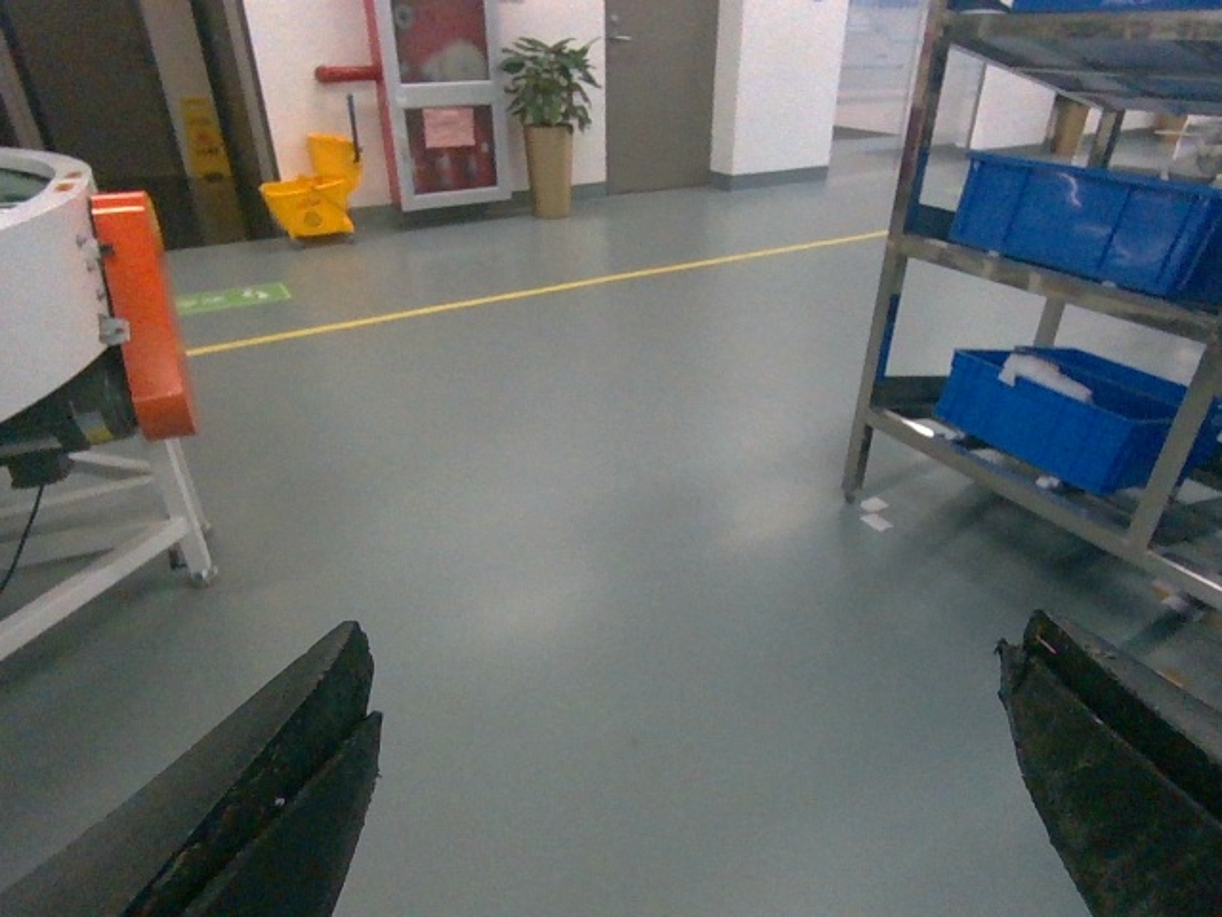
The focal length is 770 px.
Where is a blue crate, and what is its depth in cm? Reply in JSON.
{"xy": [1138, 234], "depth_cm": 132.7}
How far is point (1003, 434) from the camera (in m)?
1.71
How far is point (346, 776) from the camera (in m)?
0.10
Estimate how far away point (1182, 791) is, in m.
0.07
